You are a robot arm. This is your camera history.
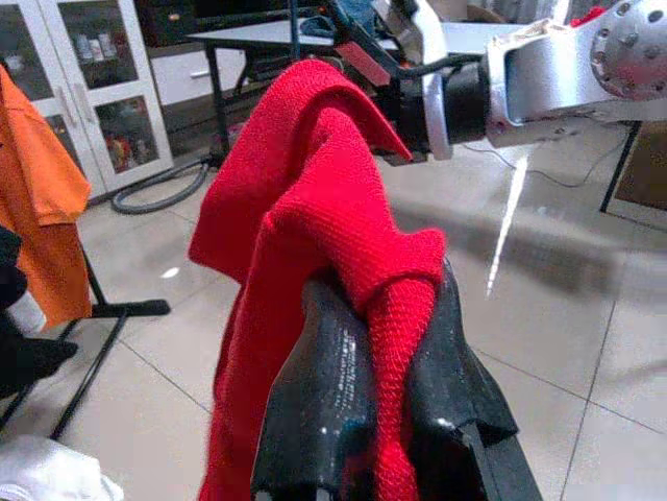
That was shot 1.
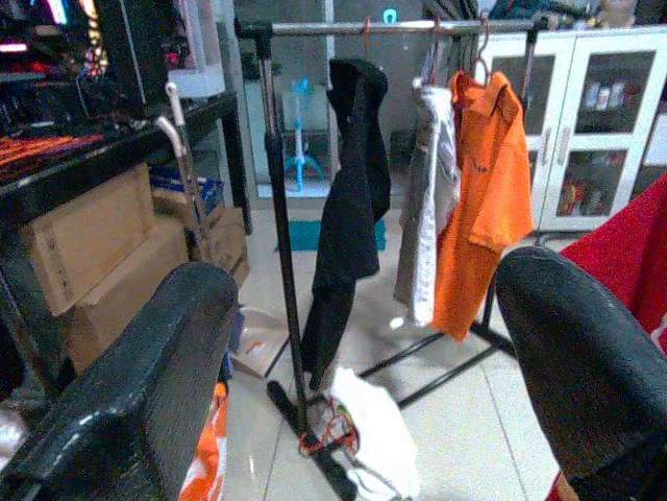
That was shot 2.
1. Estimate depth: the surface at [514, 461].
93.0 cm
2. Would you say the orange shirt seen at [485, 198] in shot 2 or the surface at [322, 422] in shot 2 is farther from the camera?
The surface at [322, 422] in shot 2
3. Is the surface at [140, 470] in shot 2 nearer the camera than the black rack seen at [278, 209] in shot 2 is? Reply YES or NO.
YES
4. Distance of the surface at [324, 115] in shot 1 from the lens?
11.6 cm
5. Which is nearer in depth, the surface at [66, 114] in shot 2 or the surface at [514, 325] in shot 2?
The surface at [514, 325] in shot 2
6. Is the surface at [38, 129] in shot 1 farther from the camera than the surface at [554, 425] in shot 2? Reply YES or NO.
YES
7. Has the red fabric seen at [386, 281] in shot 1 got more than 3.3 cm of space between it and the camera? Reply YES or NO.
YES
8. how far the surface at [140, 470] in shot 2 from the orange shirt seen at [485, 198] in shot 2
84.7 cm
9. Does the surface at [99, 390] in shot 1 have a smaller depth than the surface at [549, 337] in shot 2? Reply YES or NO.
NO
